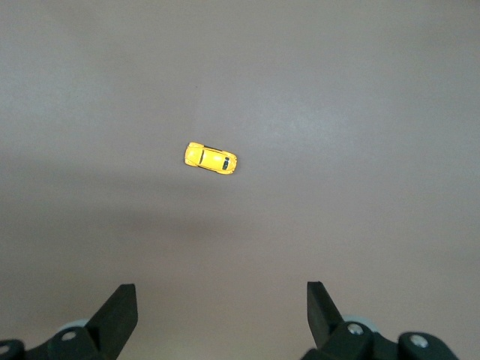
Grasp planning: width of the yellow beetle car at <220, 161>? The true width of the yellow beetle car at <220, 161> is 4.4 cm.
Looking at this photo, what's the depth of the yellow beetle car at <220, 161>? The yellow beetle car at <220, 161> sits 57.6 cm from the camera.
